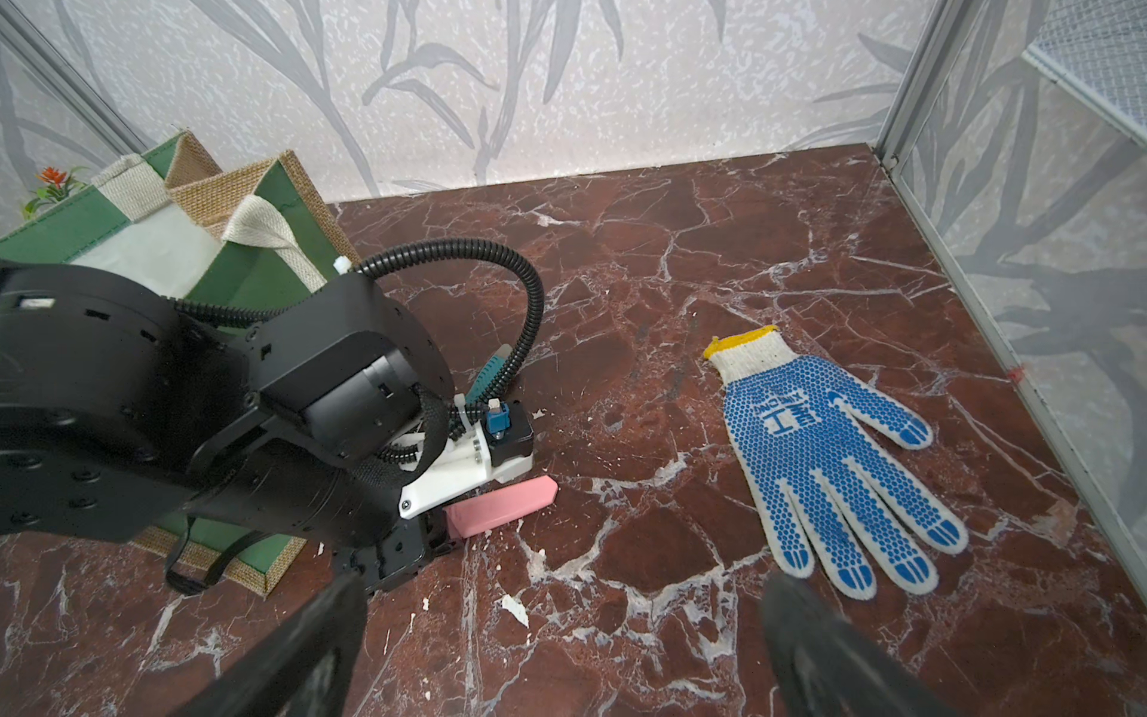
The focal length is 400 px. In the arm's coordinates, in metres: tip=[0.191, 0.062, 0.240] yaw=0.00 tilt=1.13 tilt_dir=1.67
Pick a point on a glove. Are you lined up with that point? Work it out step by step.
Glove: at (826, 481)
Spot straight below the gripper: (626, 659)
Error right in the picture ≈ 0.165 m
Error up in the picture ≈ 0.108 m
Picture right, in the arm's axes = (cos(yaw), sin(yaw)) = (cos(0.00), sin(0.00)) = (1.000, 0.000)
Picture up, in the arm's axes = (-sin(yaw), cos(yaw)) = (0.000, 1.000)
Move = error right × picture right + error up × picture up = 0.165 × (1.000, 0.000) + 0.108 × (0.000, 1.000) = (0.165, 0.108) m
Goal = tip + move = (0.191, 0.062) + (0.165, 0.108) = (0.356, 0.170) m
Length of the move = √(0.165² + 0.108²) = 0.197 m
Lined up (within 0.02 m)? 0.197 ≥ 0.02, so no
